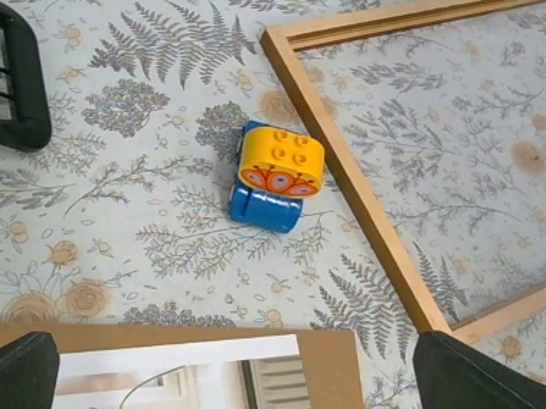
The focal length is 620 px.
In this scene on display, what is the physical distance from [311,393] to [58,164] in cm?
26.3

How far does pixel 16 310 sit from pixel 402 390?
294mm

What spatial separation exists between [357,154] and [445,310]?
0.159m

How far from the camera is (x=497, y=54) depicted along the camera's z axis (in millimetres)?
700

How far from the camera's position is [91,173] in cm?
48.7

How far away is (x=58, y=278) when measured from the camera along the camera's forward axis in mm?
438

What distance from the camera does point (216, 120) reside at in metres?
0.547

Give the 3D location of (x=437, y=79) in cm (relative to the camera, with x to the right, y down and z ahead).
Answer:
(16.7, -12.6, 65.2)

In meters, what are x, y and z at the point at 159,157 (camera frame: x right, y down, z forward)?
(-0.094, -0.038, 0.512)

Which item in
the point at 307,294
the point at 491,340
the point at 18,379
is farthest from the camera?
the point at 491,340

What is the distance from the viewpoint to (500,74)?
68.6 centimetres

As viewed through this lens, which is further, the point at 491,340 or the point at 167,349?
the point at 491,340

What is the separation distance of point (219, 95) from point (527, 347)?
0.347 meters

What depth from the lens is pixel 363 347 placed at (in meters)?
0.485

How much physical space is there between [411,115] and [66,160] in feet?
1.077

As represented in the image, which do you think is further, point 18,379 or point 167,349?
point 167,349

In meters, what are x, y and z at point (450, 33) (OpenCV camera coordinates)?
(0.190, -0.182, 0.692)

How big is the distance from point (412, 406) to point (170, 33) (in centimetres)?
38.7

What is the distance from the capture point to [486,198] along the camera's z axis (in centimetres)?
59.7

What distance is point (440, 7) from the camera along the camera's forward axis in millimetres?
688

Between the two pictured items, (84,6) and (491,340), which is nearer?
(491,340)

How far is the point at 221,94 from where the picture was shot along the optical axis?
1.846ft

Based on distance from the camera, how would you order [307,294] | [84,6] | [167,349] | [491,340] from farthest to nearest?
[84,6] > [491,340] > [307,294] > [167,349]
